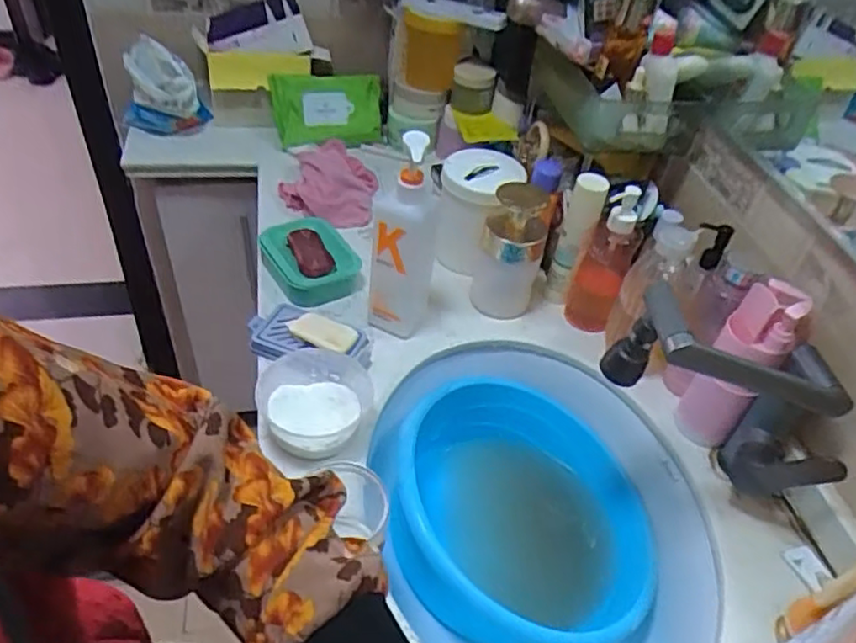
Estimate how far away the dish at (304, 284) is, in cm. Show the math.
Opposite edges: (261, 261), (361, 261)
Physical size ~ 13.0 cm
Size in pixels = 361 - 261 = 100 px
Focal length ~ 670 px
Distance from the camera = focal length * physical size / size in pixels = 670 * 13.0 / 100 = 87.1 cm
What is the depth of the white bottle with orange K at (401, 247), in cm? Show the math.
Opposite edges: (410, 130), (401, 338)
Physical size ~ 23.7 cm
Size in pixels = sqrt((410 - 401)**2 + (338 - 130)**2) = 208 px
Distance from the camera = focal length * physical size / size in pixels = 670 * 23.7 / 208 = 76.3 cm
